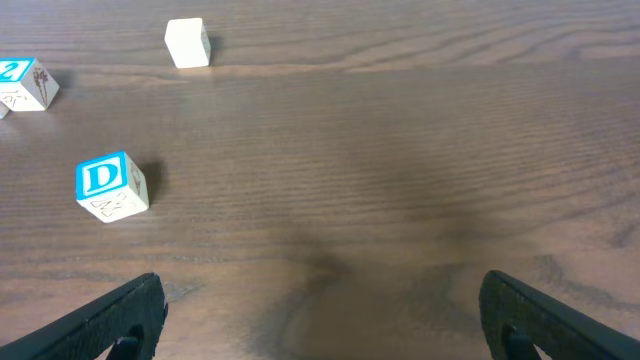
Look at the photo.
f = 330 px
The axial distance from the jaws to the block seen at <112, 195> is 10.0 centimetres.
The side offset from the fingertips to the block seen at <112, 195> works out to 12.4 centimetres to the left.
